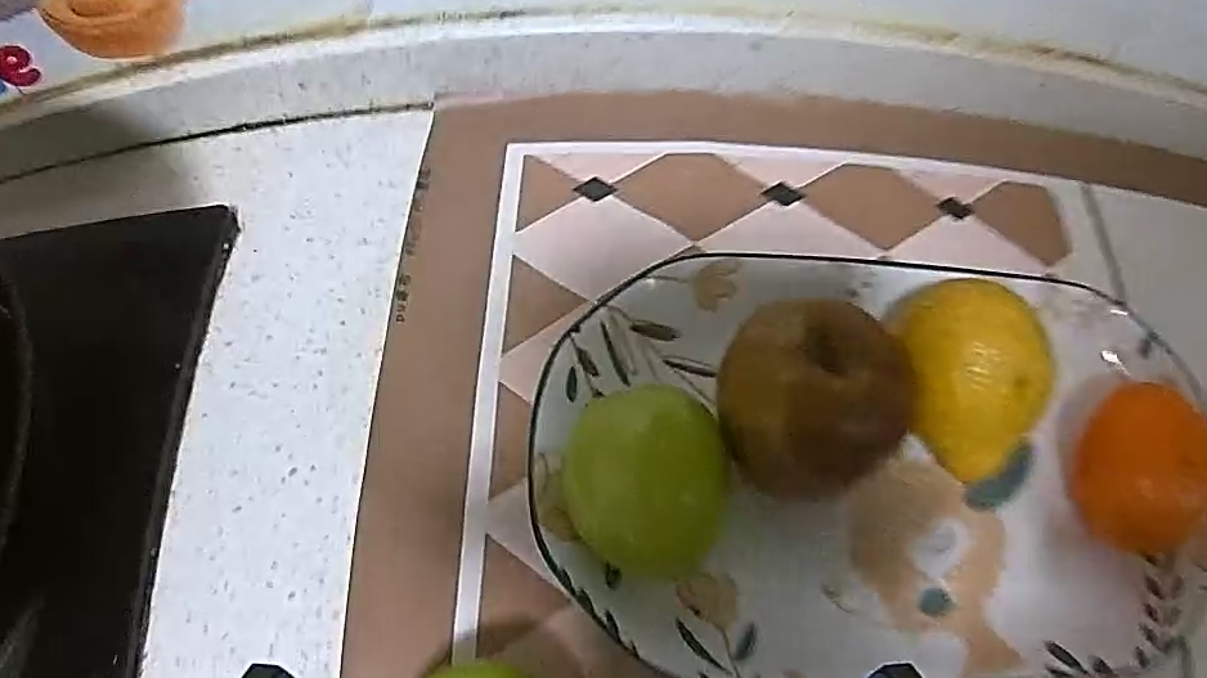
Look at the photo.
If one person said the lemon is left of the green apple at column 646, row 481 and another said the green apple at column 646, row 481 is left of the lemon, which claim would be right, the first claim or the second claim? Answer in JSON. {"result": "the second claim"}
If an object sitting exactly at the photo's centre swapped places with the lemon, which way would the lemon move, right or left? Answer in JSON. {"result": "left"}
